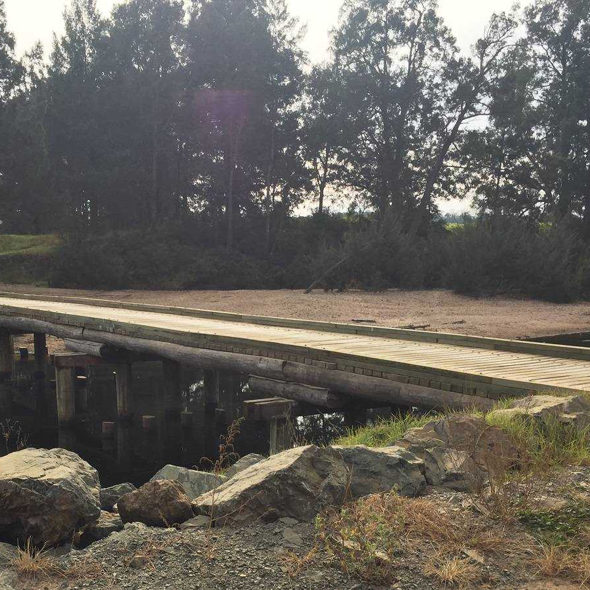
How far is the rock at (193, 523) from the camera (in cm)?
424.2
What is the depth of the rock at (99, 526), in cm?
440.2
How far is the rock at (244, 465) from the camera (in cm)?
557.0
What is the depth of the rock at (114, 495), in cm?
520.3
